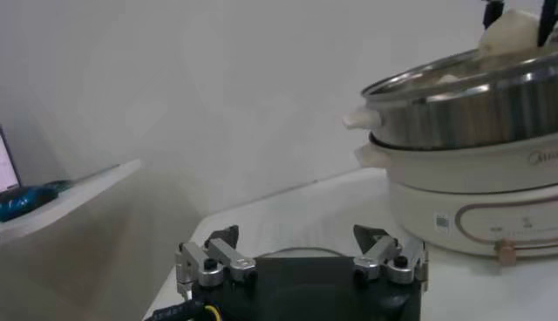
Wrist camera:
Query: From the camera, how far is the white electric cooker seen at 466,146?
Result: Maybe 0.297 metres.
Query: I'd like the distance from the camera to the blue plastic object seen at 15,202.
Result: Roughly 0.422 metres.
